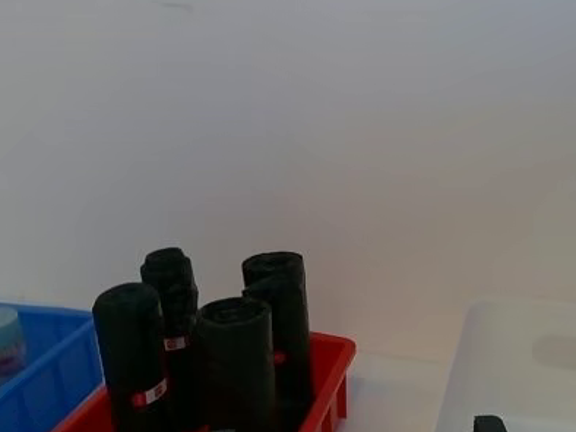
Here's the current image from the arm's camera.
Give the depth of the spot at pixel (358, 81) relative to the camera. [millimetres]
Approximately 528 mm.
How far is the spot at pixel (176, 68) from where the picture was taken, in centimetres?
It's 59.3 cm away.
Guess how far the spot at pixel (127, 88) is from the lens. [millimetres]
It's roughly 619 mm from the lens.
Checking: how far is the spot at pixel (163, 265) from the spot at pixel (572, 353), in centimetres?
Close to 33.9 cm.
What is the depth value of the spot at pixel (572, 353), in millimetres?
It's about 446 mm away.
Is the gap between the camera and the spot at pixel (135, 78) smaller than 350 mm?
No.
